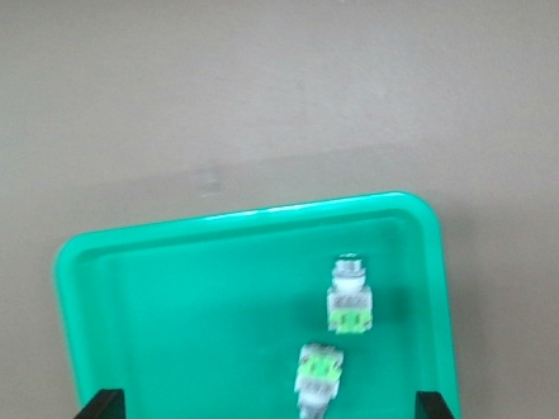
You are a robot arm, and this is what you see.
Question: Depth reading at the surface at x=387, y=185? (Unit: millimeters)
Answer: It's roughly 428 mm from the lens.

Question: What's the distance from my viewpoint to the surface at x=397, y=144? (Unit: millimeters)
Answer: Its depth is about 423 mm.

Question: Looking at this photo, what's the depth of the surface at x=28, y=85? (Unit: millimeters)
Answer: About 452 mm from the camera.

Question: Is the surface at x=372, y=319 less than 330 mm from the camera?
Answer: No.

Question: Compute the norm of the vector from the surface at x=28, y=85 to the surface at x=397, y=144. (Unit: millimeters)
Answer: About 334 mm, straight-line.

Question: What's the depth of the surface at x=298, y=380 in this frame? (Unit: millimeters)
Answer: That's 437 mm.

